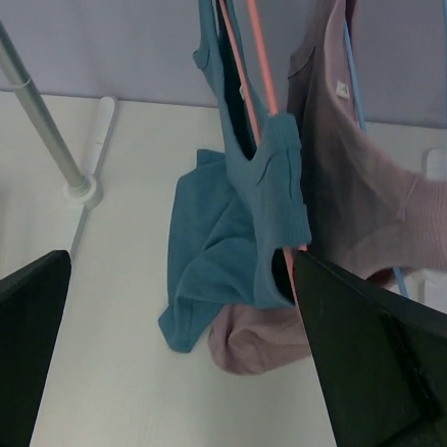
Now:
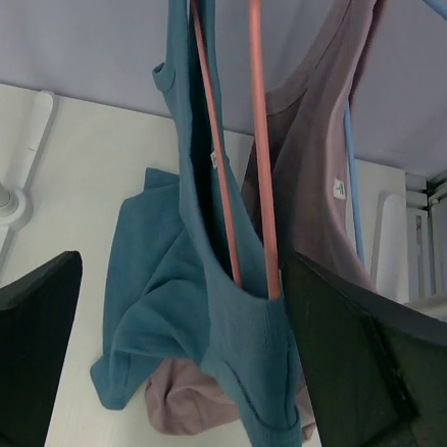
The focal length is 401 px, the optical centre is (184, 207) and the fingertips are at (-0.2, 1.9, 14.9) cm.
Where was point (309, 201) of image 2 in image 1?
[326, 116]
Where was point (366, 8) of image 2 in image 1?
out of view
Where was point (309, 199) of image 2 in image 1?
[325, 114]
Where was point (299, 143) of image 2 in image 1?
[316, 81]
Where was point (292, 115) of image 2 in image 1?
[311, 64]
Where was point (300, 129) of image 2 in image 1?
[316, 70]
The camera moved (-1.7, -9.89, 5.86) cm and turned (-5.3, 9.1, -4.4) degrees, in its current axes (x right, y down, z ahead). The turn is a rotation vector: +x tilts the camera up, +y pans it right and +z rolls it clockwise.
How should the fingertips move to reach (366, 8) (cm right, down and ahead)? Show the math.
In image 1: out of view, so can't triangulate
Depth ≈ 23.4 cm
Right of the camera ≈ 10.8 cm
Down from the camera ≈ -11.8 cm
Offset = (right, down, depth) - fingertips = (10.8, -11.8, 23.4) - (-0.2, 1.9, 14.9) = (11.0, -13.7, 8.5) cm
Between the fingers? no
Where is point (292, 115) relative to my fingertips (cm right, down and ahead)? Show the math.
In image 1: (311, 64)
Lens distortion: small
Corrected for the turn = (311, 64) rotated by (5.3, -9.1, 4.4) degrees = (259, 35)
Parallax in y = 35 - 115 = -80 px
Pixels from centre = 35 - 207 = -172 px
Depth = (focal length × move down - pixels from centre × move ahead) / parallax = (401 × (-9.89) - (-172) × 5.86) / (-80) = (-3965.89 - (-1007.92)) / (-80) = -2957.97 / (-80) = 37.0 cm
Right of the camera = (x - centre x) × depth / focal length = (292 - 184) × 37.0 / 401 = 10.0 cm
Down from the camera = (y - centre y) × depth / focal length = (115 - 207) × 37.0 / 401 = -8.5 cm
Offset = (right, down, depth) - fingertips = (10.0, -8.5, 37.0) - (-0.2, 1.9, 14.9) = (10.2, -10.4, 22.1) cm
Between the fingers? no
